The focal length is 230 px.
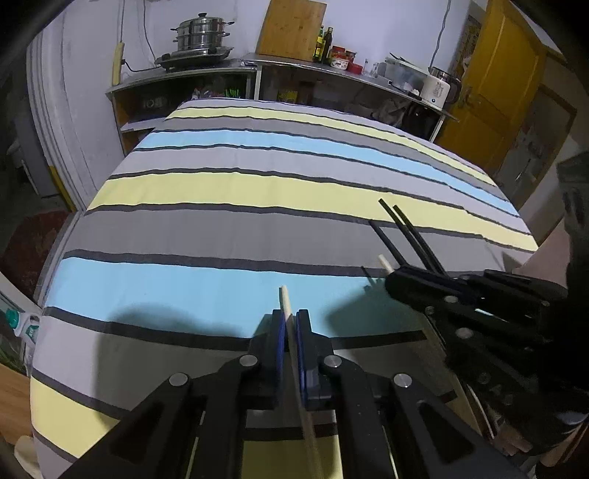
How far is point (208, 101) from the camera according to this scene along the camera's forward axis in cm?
32.0

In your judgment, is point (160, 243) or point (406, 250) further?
point (406, 250)

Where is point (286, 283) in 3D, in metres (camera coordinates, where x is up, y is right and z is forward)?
(-0.017, -0.003, 0.143)

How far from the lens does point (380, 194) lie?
21.7 centimetres

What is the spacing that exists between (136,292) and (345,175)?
217mm

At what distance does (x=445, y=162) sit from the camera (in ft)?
1.125

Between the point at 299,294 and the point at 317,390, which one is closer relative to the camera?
the point at 317,390

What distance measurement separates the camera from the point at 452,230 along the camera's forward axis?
0.684 feet

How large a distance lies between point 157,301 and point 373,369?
0.450ft

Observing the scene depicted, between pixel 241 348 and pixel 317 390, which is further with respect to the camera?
pixel 241 348

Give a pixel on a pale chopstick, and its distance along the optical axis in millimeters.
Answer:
[285, 299], 133 millimeters

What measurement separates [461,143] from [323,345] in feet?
5.659

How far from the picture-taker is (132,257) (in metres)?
0.132

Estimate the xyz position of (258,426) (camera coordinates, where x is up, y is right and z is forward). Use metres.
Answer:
(-0.087, -0.017, 0.092)

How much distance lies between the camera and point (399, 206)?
0.212 meters

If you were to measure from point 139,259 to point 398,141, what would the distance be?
1.365 feet

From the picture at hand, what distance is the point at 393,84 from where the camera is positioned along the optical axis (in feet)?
3.102

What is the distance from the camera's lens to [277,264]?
149 mm

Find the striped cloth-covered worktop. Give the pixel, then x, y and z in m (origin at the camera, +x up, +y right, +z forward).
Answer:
(257,192), at (0.055, -0.029, 0.187)
